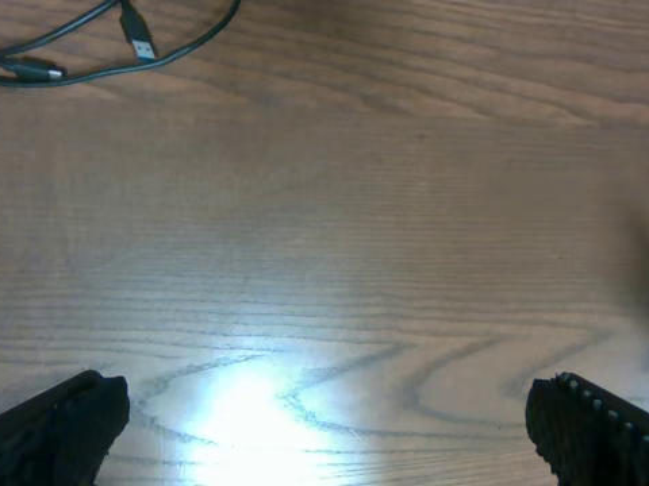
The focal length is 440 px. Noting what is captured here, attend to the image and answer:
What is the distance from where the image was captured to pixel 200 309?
315mm

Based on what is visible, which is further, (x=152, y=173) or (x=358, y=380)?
(x=358, y=380)

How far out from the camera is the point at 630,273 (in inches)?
15.15

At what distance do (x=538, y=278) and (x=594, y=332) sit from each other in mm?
77

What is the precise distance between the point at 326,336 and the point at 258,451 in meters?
0.101

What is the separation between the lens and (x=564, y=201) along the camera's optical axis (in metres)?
0.366

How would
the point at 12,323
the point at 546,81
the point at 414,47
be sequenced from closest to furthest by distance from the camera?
the point at 12,323 → the point at 414,47 → the point at 546,81

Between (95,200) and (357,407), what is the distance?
9.63 inches

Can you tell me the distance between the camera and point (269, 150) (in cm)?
31.5

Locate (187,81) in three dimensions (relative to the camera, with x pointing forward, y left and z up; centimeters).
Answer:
(30.1, 9.4, 11.0)

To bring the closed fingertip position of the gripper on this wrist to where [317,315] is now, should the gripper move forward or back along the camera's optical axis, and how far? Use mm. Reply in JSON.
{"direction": "forward", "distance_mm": 237}

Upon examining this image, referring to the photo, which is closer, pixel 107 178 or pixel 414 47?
pixel 107 178

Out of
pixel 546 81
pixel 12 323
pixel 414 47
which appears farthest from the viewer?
pixel 546 81

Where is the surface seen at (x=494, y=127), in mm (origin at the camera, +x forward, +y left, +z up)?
(348, -135, 92)

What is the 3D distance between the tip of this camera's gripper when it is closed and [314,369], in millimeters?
248

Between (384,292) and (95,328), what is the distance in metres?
0.209

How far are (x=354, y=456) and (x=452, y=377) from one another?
101 mm

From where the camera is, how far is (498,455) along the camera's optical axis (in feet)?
1.226

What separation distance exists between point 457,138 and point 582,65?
0.422 ft

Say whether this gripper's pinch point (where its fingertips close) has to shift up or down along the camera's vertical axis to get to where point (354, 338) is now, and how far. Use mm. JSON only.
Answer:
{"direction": "down", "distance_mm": 40}

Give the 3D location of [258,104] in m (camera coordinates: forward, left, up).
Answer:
(0.311, 0.046, 0.098)

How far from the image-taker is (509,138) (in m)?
0.351

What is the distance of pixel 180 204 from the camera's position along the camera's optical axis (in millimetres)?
307

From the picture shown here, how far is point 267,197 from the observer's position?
1.042 feet

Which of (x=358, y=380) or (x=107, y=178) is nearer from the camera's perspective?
(x=107, y=178)

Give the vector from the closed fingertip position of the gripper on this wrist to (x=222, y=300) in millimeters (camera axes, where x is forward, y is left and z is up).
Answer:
(223, 74, -8)

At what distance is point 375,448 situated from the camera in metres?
0.351
